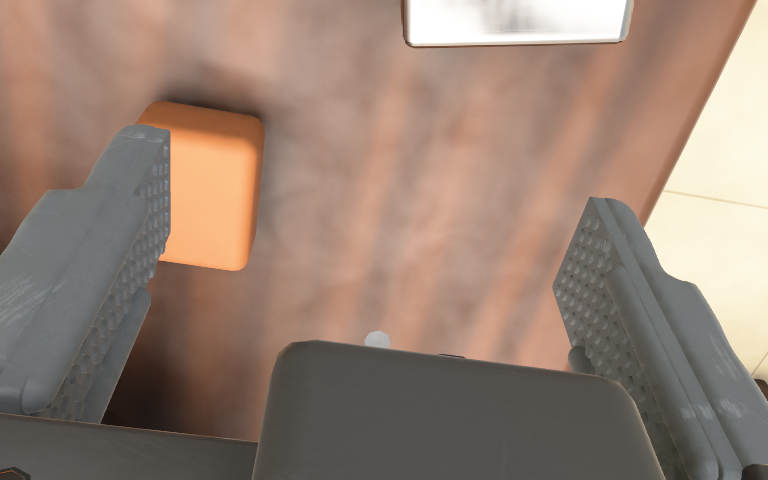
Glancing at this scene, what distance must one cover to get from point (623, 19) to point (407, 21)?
65mm

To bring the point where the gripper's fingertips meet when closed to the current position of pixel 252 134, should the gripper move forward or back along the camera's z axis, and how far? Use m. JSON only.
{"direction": "forward", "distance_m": 0.085}

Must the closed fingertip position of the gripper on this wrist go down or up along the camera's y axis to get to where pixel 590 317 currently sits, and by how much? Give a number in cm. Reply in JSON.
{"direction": "down", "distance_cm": 2.3}

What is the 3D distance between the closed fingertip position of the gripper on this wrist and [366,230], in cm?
13.1

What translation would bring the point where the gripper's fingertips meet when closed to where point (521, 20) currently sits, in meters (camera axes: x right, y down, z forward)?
(0.043, -0.060, 0.044)

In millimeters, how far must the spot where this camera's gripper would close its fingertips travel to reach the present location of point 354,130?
110

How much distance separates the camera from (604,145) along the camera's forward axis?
266 mm

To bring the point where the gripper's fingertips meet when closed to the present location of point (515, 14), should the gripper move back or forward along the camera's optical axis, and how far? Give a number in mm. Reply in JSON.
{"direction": "forward", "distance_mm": 43}

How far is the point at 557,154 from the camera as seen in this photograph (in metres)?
0.268

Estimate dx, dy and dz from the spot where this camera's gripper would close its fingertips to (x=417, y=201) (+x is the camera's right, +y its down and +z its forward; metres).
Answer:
(0.016, -0.010, 0.123)

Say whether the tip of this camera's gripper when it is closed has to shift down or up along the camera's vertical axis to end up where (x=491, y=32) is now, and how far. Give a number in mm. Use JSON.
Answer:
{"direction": "up", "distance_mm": 57}

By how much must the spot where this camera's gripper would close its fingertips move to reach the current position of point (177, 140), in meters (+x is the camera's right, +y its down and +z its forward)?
(-0.070, -0.029, 0.076)

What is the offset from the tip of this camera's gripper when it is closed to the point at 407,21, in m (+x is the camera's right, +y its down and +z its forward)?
(0.009, -0.060, 0.045)

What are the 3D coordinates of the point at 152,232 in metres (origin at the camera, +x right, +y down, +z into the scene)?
(-0.049, -0.002, 0.142)

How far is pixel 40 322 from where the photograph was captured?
0.094 metres

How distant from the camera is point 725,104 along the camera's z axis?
1.049m

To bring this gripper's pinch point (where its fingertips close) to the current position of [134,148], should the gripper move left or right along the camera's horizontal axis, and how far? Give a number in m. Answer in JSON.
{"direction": "left", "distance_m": 0.048}

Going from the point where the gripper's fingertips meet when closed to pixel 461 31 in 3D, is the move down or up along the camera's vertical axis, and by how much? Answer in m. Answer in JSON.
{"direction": "up", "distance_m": 0.057}
